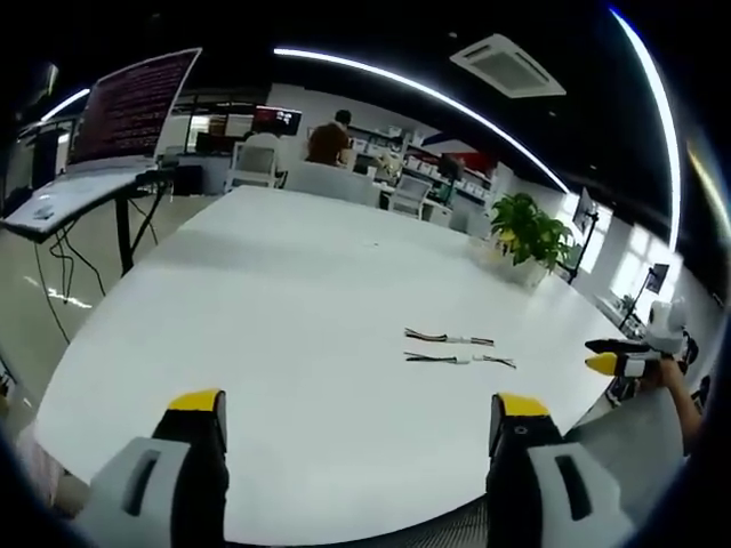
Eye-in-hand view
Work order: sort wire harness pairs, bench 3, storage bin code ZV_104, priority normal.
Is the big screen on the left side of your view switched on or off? It is switched on, showing lines of text on a dark background.
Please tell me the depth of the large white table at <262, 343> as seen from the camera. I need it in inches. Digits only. 9.7
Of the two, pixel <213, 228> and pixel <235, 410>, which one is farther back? pixel <213, 228>
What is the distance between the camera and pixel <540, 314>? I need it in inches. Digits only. 22.7
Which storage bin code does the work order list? ZV_104
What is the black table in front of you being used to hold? The table is white rather than black, and it holds a leafy potted plant and two small bundles of wires.
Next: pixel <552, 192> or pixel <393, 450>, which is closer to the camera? pixel <393, 450>
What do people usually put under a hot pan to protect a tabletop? A trivet
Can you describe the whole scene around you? You are facing a wide white table in an office or lab with a dark ceiling and bright strip lights. Two short wire bundles and a green potted plant are on the table, and yellow-tipped gripper fingers show at the bottom of the view. In the background there are chairs, shelves, screens and a person with their back turned.
